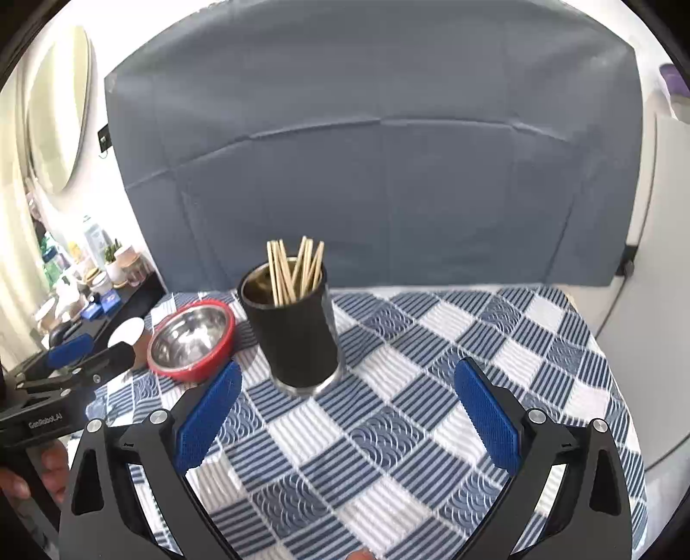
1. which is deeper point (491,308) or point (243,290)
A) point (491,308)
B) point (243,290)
A) point (491,308)
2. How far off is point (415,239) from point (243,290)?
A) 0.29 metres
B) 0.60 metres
A) 0.29 metres
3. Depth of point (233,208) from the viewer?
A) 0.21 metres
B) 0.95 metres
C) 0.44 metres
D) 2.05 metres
C) 0.44 metres
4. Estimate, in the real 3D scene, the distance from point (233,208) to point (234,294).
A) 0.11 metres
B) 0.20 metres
B) 0.20 metres
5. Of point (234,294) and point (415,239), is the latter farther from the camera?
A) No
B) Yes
A) No
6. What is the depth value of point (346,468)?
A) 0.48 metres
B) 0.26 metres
B) 0.26 metres
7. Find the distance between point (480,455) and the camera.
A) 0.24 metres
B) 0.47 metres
A) 0.24 metres
